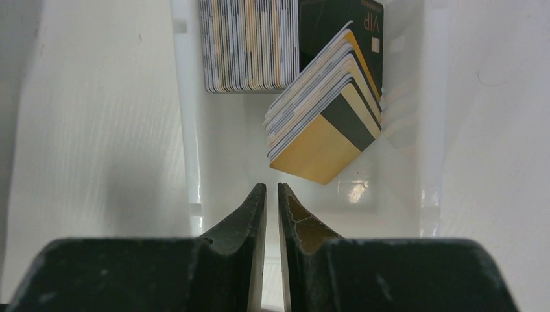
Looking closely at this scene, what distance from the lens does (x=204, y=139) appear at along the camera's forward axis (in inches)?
5.54

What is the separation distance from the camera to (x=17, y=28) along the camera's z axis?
0.23m

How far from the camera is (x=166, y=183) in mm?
232

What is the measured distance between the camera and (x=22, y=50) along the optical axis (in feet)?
0.76

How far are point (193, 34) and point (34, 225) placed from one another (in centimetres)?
25.7

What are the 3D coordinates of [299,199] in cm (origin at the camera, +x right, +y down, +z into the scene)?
(2.0, 3.2, 21.5)

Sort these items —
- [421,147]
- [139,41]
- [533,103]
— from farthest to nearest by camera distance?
[139,41]
[533,103]
[421,147]

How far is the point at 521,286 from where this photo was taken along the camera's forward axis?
0.20 metres

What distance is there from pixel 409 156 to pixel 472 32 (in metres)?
0.09

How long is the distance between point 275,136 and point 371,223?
0.12 metres

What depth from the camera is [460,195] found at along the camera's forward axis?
19.5 cm

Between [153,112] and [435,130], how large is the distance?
19.6 cm

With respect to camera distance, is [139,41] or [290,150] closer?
[290,150]

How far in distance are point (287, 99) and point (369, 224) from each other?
0.13m

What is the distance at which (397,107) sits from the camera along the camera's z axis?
19.3 centimetres

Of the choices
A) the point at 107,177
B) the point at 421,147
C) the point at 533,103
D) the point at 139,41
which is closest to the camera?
the point at 421,147

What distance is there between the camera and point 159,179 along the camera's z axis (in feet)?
0.76

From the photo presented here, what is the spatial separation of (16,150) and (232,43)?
246mm

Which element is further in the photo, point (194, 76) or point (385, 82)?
point (385, 82)

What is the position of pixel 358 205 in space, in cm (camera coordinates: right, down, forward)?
(6.3, 3.6, 20.8)

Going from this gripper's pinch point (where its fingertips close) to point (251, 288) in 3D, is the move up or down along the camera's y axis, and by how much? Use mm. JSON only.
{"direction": "down", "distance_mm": 22}

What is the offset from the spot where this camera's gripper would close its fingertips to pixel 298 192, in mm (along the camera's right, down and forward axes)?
(20, 10, 65)

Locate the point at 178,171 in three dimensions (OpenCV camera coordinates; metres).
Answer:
(-0.077, 0.012, 0.228)

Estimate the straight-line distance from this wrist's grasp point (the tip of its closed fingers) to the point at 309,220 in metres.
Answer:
0.06

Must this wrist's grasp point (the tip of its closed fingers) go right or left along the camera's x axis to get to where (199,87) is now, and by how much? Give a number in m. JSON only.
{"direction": "left", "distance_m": 0.034}

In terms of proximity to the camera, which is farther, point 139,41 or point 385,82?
point 139,41

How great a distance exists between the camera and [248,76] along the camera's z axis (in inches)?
5.29
